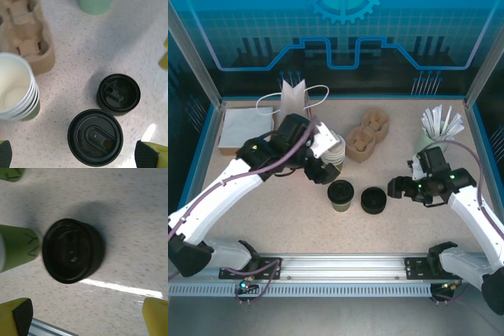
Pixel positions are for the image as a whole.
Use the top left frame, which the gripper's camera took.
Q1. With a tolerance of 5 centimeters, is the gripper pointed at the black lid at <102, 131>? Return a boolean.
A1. False

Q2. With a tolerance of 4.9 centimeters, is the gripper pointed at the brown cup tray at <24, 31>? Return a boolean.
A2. False

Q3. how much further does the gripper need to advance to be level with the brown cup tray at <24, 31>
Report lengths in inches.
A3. About 11.0 inches

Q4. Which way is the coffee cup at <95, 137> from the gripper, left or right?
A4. Right

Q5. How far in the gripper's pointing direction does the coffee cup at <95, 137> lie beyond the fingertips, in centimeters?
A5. About 11.1 centimeters

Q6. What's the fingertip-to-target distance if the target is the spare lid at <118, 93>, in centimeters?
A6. About 27.6 centimeters

